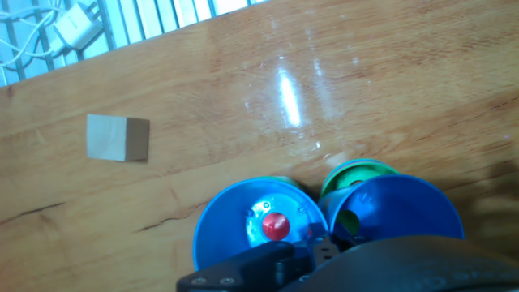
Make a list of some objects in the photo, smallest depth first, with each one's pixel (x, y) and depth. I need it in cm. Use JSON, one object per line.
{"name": "wooden cube", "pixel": [114, 138], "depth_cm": 40.3}
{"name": "white power adapter", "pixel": [79, 26], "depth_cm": 43.8}

